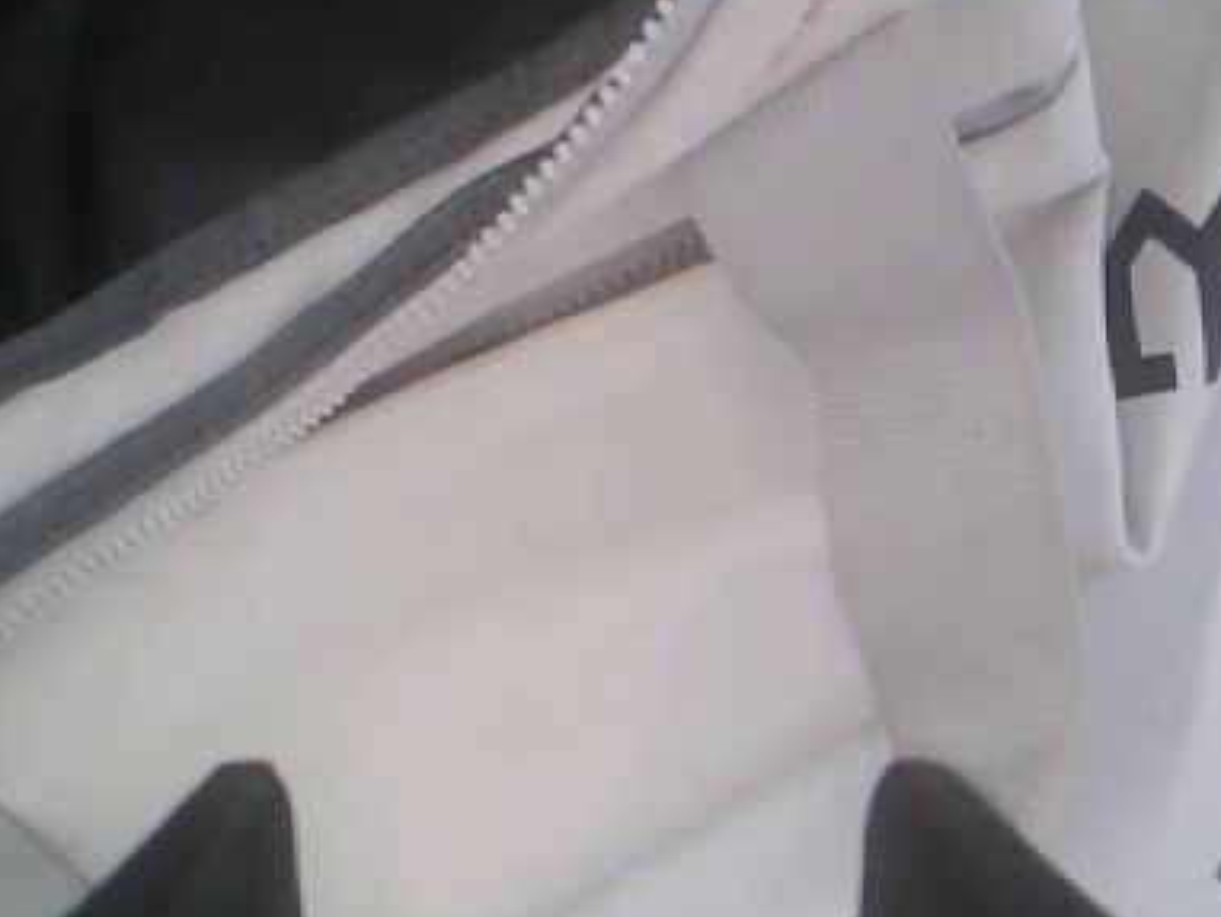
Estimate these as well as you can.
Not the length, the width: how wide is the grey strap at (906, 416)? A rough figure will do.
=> The width across the grey strap at (906, 416) works out to 4 cm.
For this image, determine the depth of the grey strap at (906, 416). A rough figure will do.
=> The camera's distance to the grey strap at (906, 416) comes out to 25 cm.
